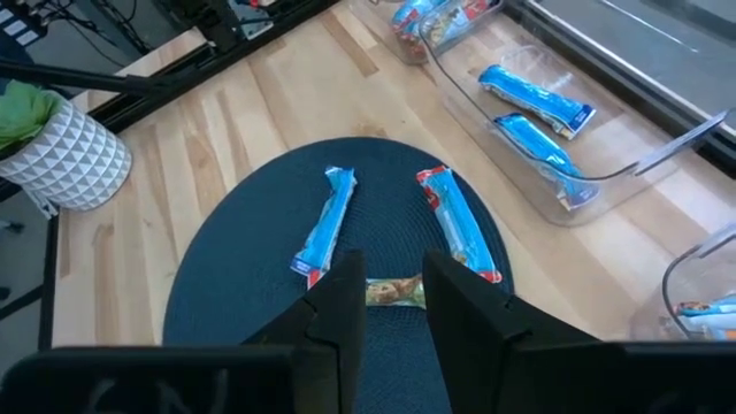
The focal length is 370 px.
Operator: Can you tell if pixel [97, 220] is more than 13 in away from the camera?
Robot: yes
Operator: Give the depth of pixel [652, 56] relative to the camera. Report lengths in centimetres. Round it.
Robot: around 40 cm
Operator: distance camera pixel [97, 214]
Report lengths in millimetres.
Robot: around 554 mm
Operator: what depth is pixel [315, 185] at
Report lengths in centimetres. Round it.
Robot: around 46 cm
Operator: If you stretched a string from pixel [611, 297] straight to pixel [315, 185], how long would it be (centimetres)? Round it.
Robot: around 32 cm
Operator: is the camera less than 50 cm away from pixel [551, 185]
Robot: yes
